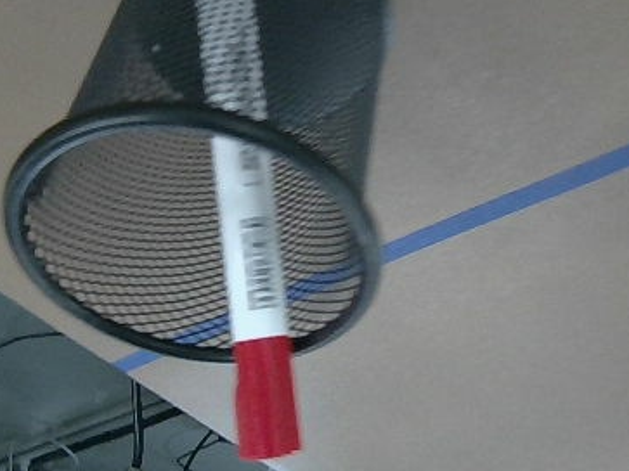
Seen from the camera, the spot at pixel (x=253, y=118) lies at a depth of 17cm.
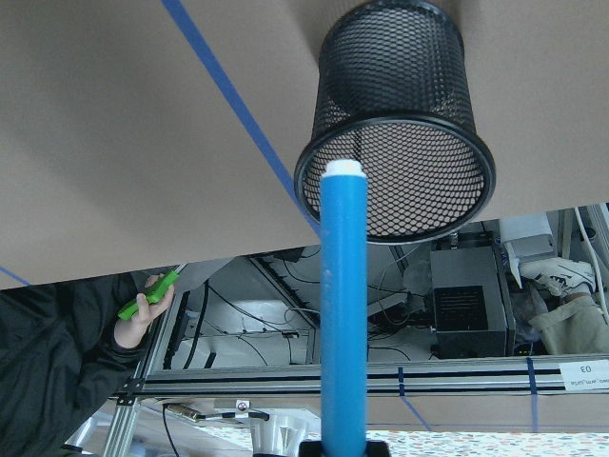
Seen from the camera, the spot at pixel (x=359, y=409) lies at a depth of 13cm.
